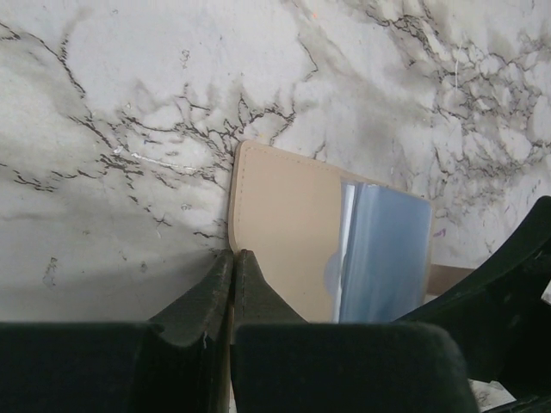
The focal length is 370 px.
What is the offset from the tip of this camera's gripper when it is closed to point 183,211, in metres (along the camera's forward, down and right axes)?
(-0.009, -0.019, -0.019)

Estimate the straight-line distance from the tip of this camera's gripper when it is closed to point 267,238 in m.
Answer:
0.02

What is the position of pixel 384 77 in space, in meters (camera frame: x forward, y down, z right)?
(0.213, -0.072, 0.061)

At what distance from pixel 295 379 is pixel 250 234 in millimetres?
126

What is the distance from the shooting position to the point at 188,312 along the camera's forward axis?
82 mm

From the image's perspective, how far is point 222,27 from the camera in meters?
0.14

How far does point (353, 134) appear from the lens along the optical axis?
19.9cm

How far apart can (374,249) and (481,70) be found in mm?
179

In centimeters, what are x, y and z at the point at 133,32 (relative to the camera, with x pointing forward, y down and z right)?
(12.3, -5.9, -4.8)

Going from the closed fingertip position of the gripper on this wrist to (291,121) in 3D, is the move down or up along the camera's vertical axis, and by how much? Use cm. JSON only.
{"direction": "up", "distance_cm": 5.9}

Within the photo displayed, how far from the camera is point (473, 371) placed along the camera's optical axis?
194 mm

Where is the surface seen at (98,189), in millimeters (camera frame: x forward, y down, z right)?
(119, -5, -58)

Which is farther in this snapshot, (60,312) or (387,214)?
(387,214)

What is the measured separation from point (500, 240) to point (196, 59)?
314mm

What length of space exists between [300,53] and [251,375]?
0.16 meters

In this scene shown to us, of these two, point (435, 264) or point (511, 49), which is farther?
point (511, 49)

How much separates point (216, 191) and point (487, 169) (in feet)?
0.83

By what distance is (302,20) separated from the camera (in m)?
0.17

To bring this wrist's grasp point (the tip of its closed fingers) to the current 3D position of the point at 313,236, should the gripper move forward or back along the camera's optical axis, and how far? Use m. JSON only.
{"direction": "forward", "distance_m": 0.034}

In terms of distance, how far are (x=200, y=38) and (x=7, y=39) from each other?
63 mm

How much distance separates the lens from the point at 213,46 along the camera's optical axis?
5.62 inches

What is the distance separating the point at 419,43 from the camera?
9.20 inches

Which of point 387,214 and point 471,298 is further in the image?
point 387,214

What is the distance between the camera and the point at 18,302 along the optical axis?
0.347 ft

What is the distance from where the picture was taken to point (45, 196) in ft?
0.36

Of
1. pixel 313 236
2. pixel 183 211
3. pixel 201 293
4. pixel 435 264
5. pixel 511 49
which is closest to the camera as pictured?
pixel 201 293

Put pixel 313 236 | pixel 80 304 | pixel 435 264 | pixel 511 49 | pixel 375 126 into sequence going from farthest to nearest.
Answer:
pixel 511 49 > pixel 435 264 > pixel 375 126 > pixel 313 236 > pixel 80 304
